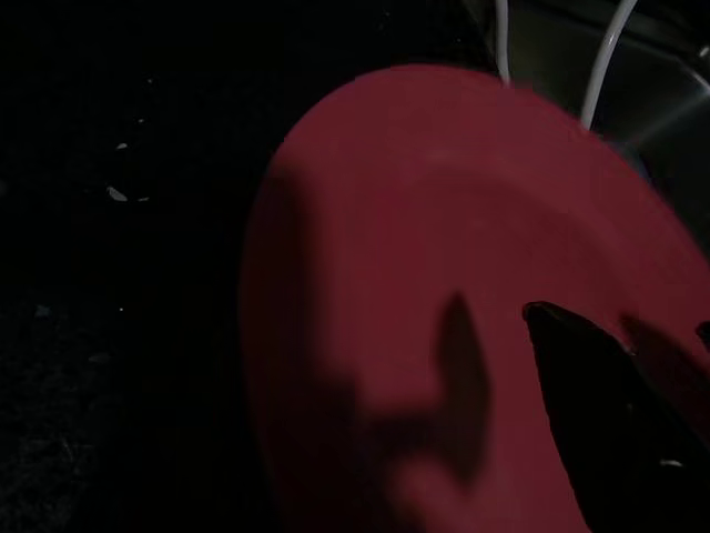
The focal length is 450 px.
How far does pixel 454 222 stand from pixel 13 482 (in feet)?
0.43

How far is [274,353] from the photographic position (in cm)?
8.8

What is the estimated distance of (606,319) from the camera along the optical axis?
0.17m

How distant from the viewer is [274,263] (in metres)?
0.09

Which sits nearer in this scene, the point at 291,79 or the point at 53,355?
the point at 53,355

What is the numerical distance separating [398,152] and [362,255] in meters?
0.04

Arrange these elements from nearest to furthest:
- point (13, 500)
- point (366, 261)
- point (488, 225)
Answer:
point (13, 500) → point (366, 261) → point (488, 225)

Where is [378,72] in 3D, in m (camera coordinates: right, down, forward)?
(0.006, -0.059, 0.137)

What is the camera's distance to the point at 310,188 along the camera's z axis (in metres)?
0.11

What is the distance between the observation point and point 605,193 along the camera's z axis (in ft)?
0.62

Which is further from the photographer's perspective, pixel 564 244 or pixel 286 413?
pixel 564 244

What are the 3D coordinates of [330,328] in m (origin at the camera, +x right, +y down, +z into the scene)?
(-0.007, 0.014, 0.103)

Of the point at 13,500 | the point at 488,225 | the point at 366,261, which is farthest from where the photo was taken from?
the point at 488,225

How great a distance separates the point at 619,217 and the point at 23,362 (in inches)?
8.26

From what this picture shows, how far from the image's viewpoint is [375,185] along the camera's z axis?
0.425 ft

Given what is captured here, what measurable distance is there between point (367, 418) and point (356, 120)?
0.08m

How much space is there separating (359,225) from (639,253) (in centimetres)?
13.5

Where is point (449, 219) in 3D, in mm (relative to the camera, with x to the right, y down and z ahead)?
(30, -15, 151)

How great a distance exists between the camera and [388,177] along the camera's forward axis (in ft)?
0.45

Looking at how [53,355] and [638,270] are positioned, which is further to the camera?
[638,270]

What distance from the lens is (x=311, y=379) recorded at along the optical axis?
0.09 m

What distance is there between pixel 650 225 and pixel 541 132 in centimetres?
6.3

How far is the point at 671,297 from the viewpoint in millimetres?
180
